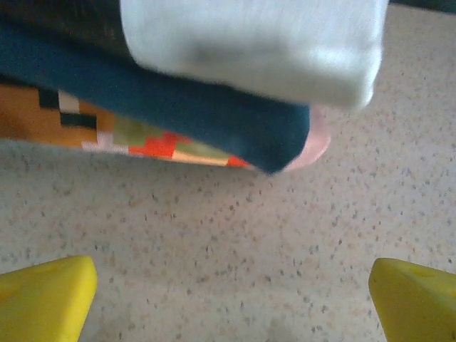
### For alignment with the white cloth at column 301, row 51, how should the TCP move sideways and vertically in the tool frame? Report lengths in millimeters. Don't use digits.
Right sixteen millimetres and up sixty-eight millimetres

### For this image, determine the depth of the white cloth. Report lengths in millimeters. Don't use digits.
Sixty-three millimetres

